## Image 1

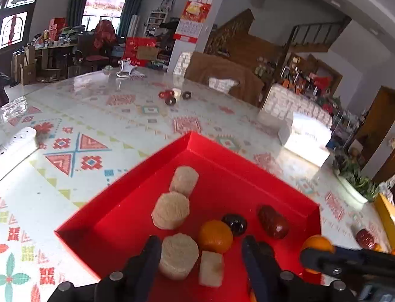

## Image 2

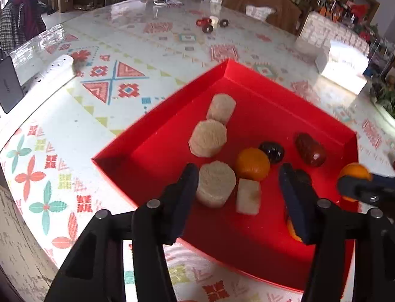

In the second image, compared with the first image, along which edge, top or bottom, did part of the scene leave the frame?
top

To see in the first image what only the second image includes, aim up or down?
down

